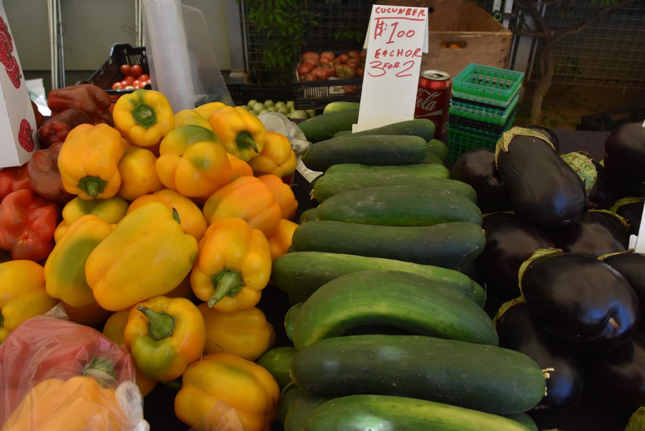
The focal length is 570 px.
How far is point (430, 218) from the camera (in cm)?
64.7
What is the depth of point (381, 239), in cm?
61.7
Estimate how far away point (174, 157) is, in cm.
64.9
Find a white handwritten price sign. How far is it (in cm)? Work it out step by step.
Pixel: (392, 64)
Opposite edges: (378, 126), (404, 8)
Size in the image = sqrt((404 - 378)^2 + (126 - 8)^2) = 121 px
Physical size ≈ 18.0 cm
Depth = focal length * physical size / size in the image = 570 * 18.0 / 121 = 84.8 cm
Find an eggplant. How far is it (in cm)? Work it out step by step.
Pixel: (542, 353)
Opposite edges: (504, 306), (577, 401)
Size in the image = sqrt((577 - 504)^2 + (401 - 306)^2) = 120 px
Physical size ≈ 12.1 cm
Depth = focal length * physical size / size in the image = 570 * 12.1 / 120 = 57.5 cm
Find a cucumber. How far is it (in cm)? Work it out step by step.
Pixel: (420, 372)
Opposite edges: (293, 361), (544, 384)
Size in the image = sqrt((544 - 293)^2 + (384 - 361)^2) = 252 px
Physical size ≈ 22.2 cm
Depth = focal length * physical size / size in the image = 570 * 22.2 / 252 = 50.2 cm
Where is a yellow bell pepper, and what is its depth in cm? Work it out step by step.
Pixel: (140, 257)
Opposite edges: (94, 296), (179, 225)
Size in the image = sqrt((179 - 94)^2 + (296 - 225)^2) = 111 px
Physical size ≈ 11.0 cm
Depth = focal length * physical size / size in the image = 570 * 11.0 / 111 = 56.5 cm
